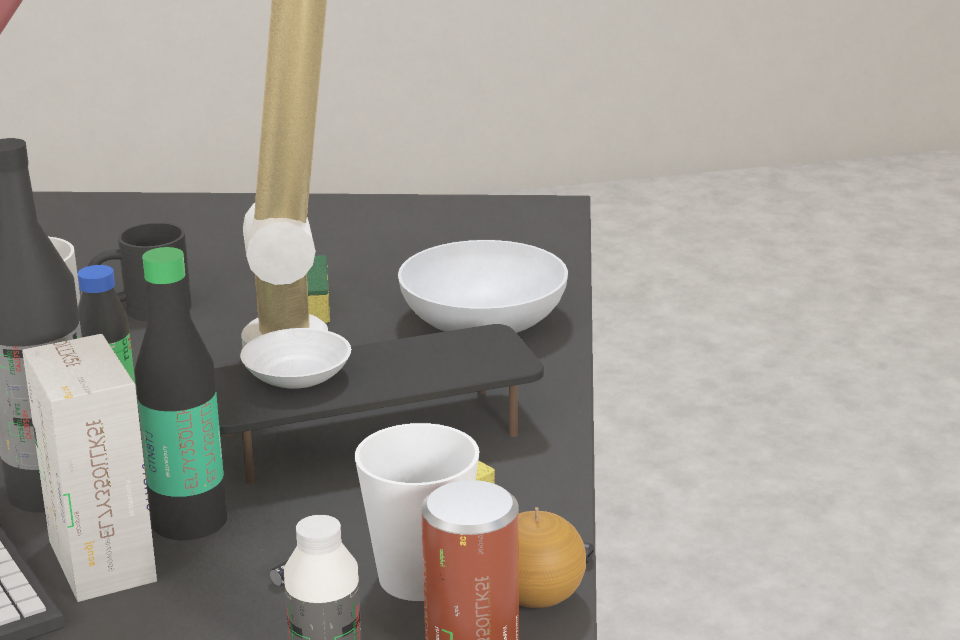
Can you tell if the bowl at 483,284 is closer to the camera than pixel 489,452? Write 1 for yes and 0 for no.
0

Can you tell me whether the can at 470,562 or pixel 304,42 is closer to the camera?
can at 470,562

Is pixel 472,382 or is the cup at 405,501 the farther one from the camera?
pixel 472,382

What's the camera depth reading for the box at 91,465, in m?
1.23

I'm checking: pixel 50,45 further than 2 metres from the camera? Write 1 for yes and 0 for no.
1

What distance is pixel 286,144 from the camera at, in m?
1.51

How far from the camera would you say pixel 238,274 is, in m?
1.81

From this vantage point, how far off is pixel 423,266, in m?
1.72

